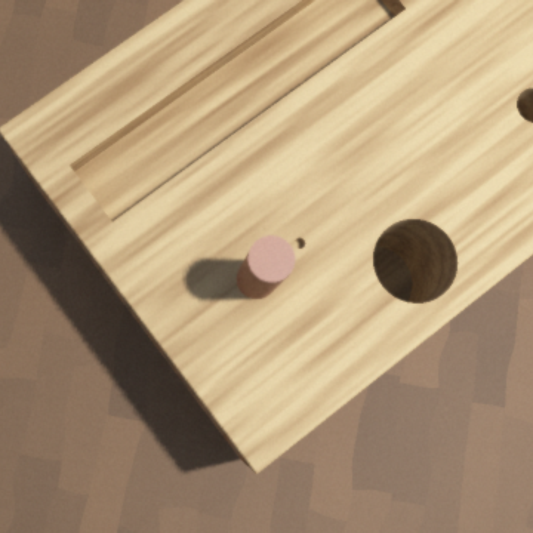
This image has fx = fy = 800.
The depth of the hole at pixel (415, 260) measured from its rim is 5.8cm.
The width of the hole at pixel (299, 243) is 0.4cm.
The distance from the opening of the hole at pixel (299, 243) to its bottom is 0.5cm.
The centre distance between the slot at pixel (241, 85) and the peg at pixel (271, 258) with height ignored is 7.6cm.
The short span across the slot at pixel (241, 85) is 2.7cm.
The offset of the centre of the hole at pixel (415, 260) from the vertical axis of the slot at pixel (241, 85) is 9.4cm.
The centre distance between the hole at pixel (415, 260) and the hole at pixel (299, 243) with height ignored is 4.4cm.
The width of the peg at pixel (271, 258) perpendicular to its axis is 1.5cm.
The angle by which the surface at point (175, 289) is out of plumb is 90°.
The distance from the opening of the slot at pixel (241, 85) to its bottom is 1.1cm.
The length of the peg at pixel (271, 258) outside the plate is 4.6cm.
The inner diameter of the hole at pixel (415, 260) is 3.2cm.
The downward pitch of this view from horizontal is 79°.
